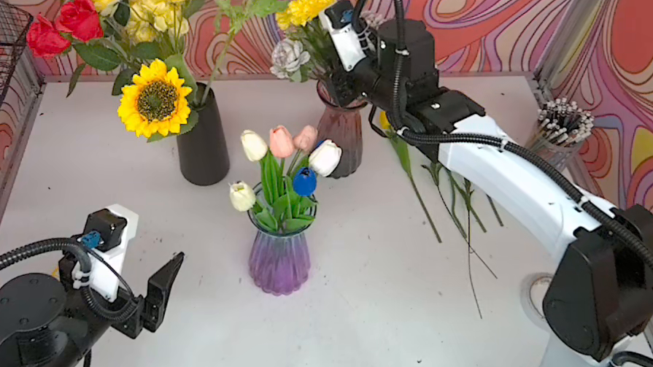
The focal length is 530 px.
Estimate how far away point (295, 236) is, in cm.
73.5
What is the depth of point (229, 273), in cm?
92.4
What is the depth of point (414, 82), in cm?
64.5
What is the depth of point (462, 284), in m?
0.915
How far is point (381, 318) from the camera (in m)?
0.881
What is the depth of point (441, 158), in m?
0.619
